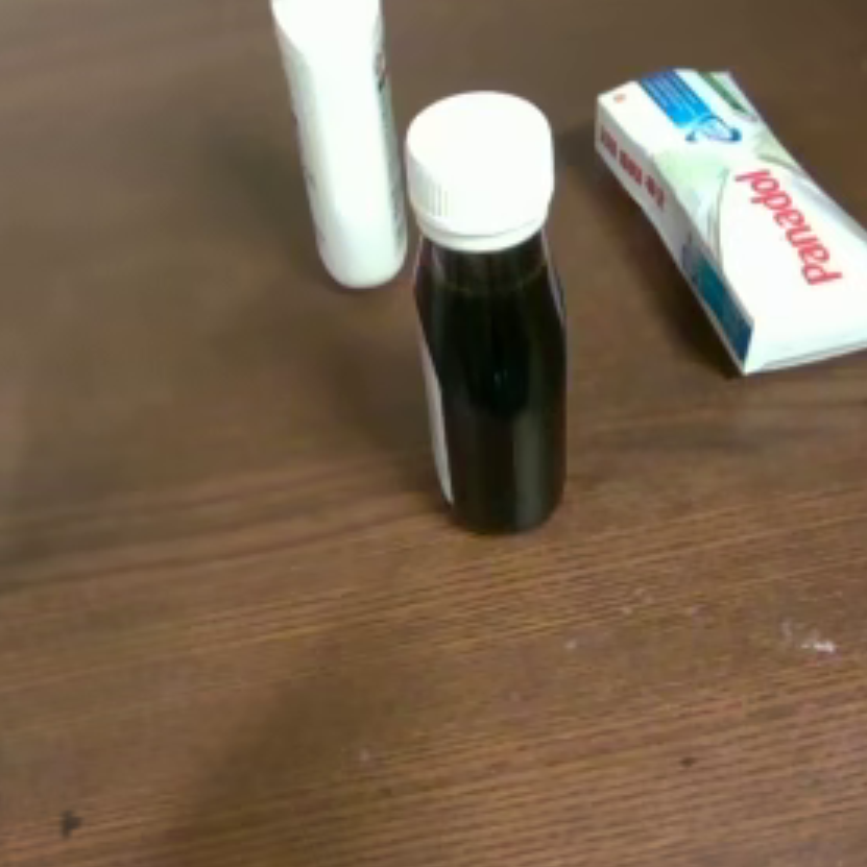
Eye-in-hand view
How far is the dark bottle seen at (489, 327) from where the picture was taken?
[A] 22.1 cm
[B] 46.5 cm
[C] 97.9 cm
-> A
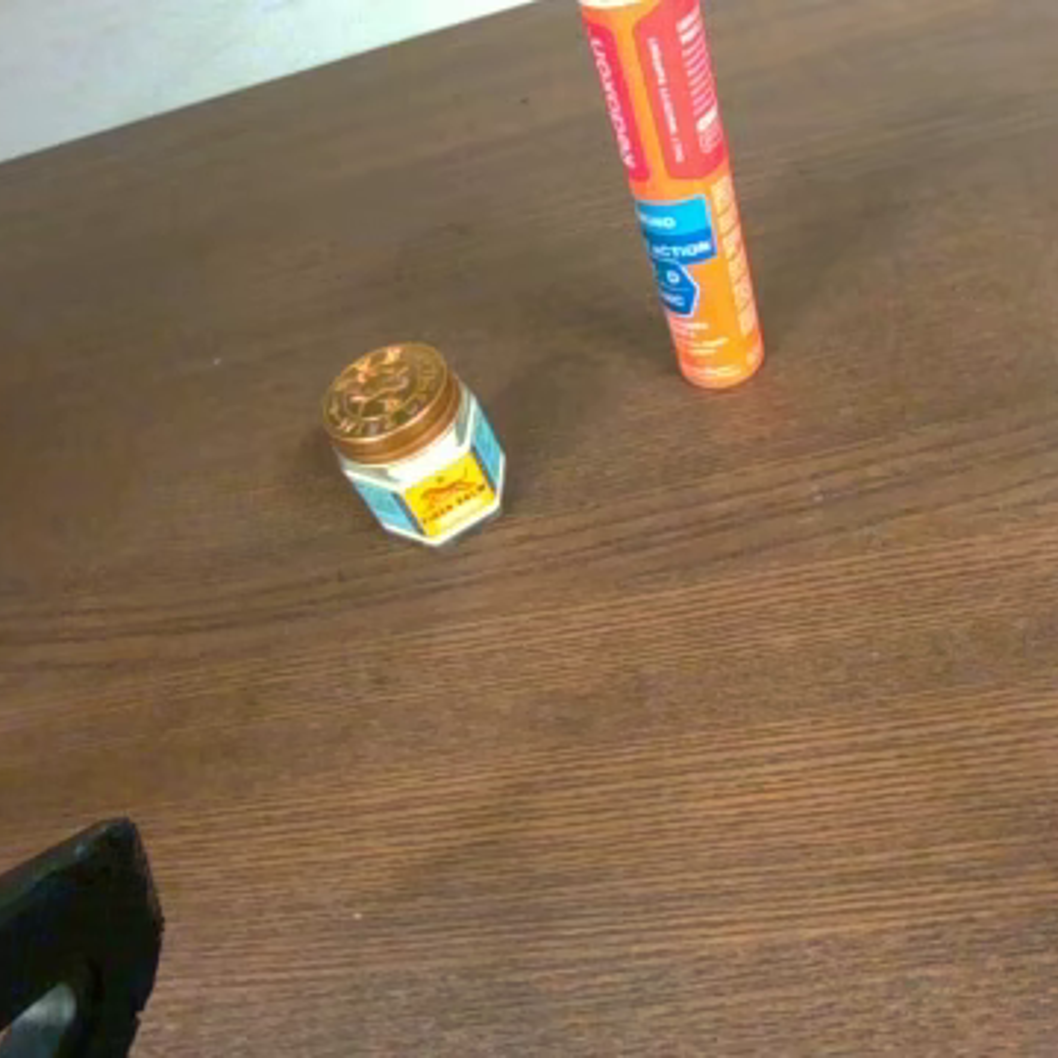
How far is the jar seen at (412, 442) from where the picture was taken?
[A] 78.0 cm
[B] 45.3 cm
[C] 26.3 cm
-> C
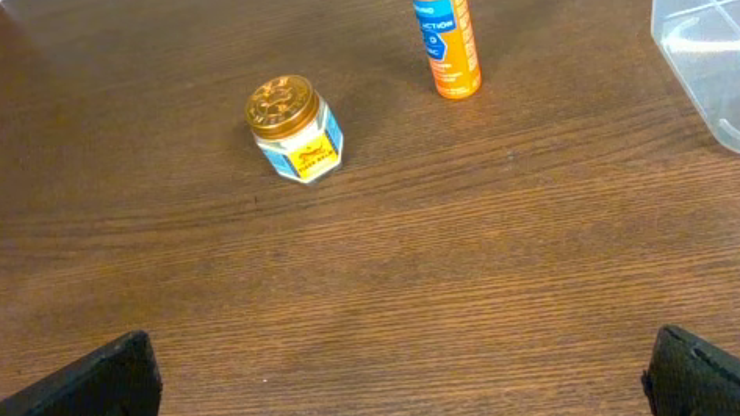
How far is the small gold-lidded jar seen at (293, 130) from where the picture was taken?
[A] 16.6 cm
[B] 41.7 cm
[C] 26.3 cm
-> C
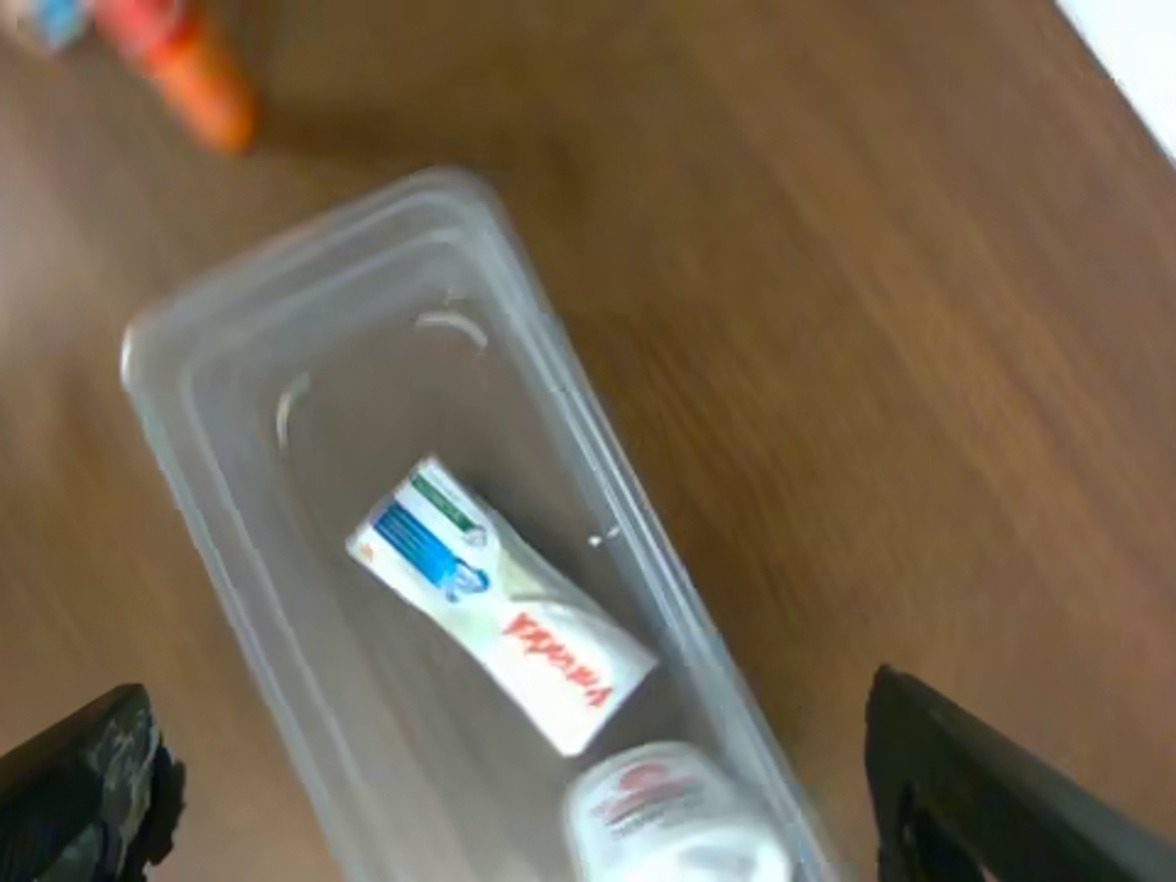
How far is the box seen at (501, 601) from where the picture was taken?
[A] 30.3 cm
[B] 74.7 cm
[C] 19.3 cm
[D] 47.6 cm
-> A
